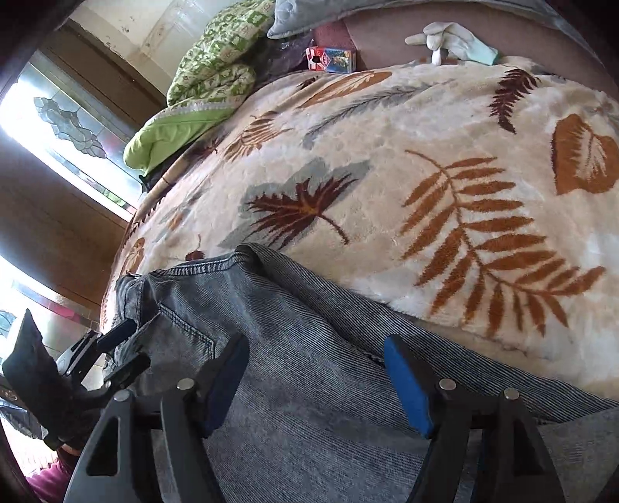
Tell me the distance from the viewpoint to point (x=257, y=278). 16.7 cm
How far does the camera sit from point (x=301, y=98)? 35.3 cm
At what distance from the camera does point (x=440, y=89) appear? 19.3 cm
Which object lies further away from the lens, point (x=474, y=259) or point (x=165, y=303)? point (x=165, y=303)
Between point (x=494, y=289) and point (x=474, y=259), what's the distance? 2.5 cm
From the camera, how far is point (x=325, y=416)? 11.7 cm
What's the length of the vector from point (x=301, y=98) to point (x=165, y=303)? 40.4 cm
